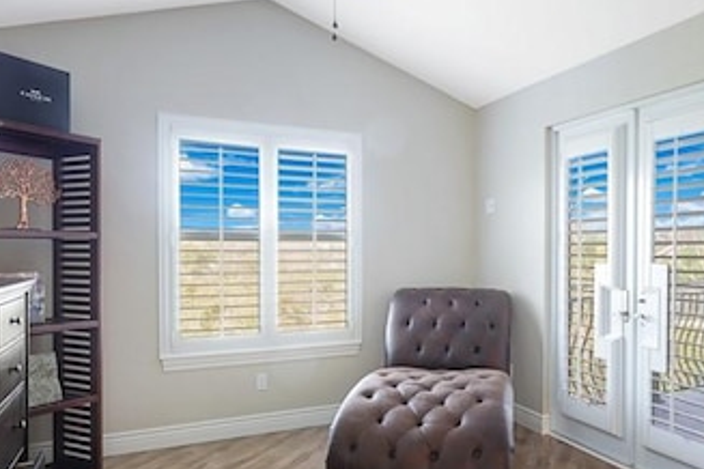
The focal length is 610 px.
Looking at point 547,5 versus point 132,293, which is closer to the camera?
point 547,5

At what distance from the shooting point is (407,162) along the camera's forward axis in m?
4.69

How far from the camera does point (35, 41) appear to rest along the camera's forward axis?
12.7 ft

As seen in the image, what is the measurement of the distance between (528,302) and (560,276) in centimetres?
36

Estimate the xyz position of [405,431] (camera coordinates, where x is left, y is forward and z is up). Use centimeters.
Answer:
(-26, 278, -92)

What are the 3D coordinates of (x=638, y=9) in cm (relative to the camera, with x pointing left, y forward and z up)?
(-148, 299, 116)

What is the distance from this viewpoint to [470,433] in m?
2.72

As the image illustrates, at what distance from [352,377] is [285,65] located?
90.0 inches

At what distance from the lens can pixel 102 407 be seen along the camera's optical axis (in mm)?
3709

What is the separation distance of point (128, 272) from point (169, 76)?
1267mm

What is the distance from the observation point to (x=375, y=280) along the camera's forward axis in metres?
4.59

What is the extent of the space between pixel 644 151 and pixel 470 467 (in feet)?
6.46

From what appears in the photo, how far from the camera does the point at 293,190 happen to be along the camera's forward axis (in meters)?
4.41

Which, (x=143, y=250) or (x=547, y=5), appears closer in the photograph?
(x=547, y=5)

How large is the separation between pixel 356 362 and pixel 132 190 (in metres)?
1.91

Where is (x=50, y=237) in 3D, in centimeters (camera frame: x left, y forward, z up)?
(152, 345, -3)

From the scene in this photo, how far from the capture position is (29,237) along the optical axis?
134 inches

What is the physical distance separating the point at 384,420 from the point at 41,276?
2.17 meters

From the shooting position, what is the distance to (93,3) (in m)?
3.75

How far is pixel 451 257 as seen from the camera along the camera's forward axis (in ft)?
15.7
